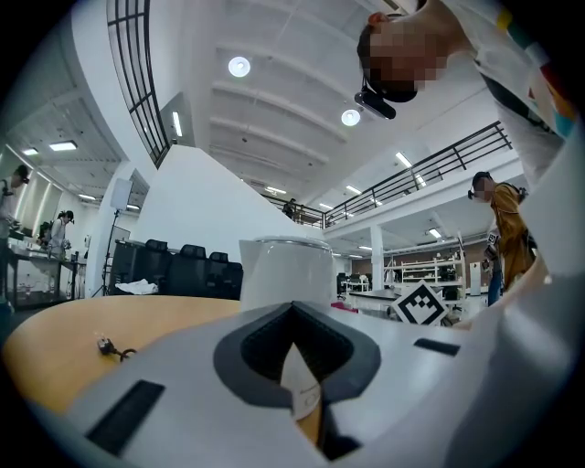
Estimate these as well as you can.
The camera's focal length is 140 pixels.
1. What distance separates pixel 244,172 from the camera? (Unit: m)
7.240 m
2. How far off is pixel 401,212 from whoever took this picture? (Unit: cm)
307.6 cm
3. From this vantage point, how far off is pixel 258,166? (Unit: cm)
682.5 cm
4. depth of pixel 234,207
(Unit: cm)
316.2 cm
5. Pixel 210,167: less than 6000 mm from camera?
yes
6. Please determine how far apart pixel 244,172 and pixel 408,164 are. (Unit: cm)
807.8 cm
